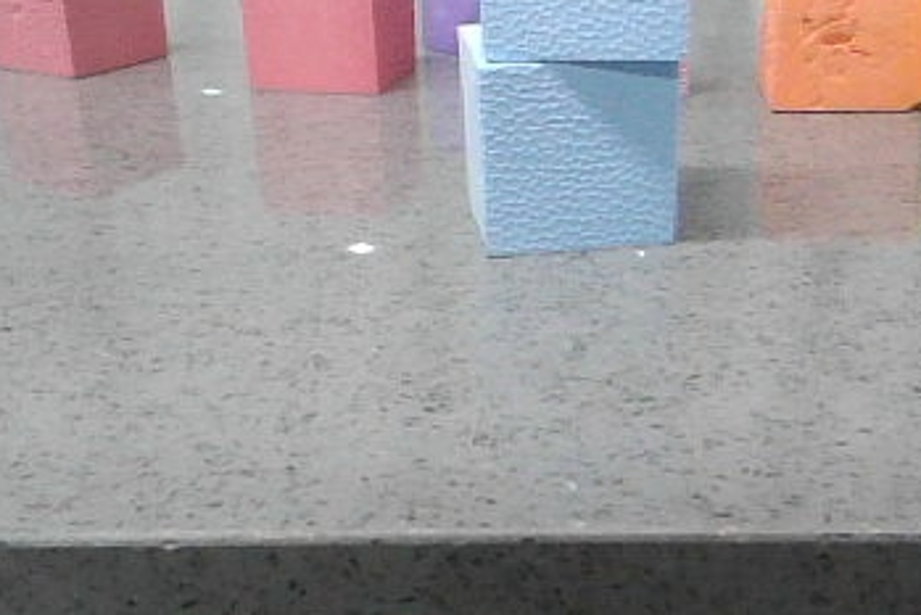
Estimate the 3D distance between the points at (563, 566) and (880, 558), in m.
0.063
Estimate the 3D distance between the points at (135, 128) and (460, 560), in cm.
46.0
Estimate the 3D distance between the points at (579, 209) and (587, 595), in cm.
16.1
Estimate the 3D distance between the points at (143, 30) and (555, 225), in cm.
34.3
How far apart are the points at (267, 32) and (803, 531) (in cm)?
40.9
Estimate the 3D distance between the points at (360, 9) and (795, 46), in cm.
18.9
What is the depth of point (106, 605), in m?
0.261
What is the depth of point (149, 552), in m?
0.256
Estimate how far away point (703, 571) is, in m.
0.257
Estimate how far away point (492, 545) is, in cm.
25.6
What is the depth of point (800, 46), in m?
0.534
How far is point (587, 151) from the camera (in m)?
0.386
